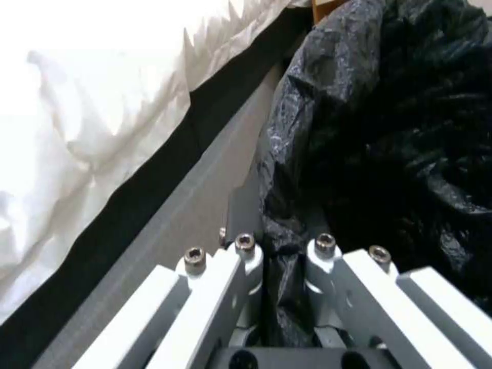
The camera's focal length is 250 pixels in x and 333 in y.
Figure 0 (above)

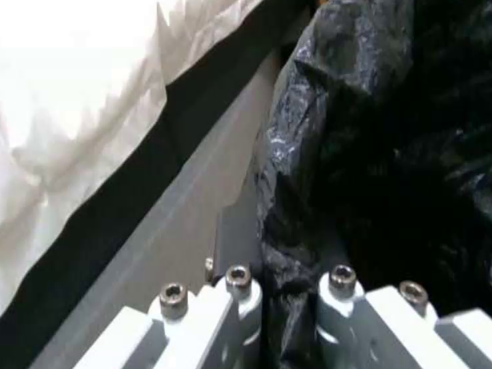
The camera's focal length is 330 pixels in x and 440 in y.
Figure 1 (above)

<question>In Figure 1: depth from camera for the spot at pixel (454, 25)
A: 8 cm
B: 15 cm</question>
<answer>B: 15 cm</answer>
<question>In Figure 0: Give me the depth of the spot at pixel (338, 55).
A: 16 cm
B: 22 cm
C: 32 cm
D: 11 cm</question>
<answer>D: 11 cm</answer>
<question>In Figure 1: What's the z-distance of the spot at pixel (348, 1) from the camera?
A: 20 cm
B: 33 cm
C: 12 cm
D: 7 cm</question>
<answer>C: 12 cm</answer>
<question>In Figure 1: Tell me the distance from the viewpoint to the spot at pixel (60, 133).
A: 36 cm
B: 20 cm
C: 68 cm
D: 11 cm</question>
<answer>A: 36 cm</answer>
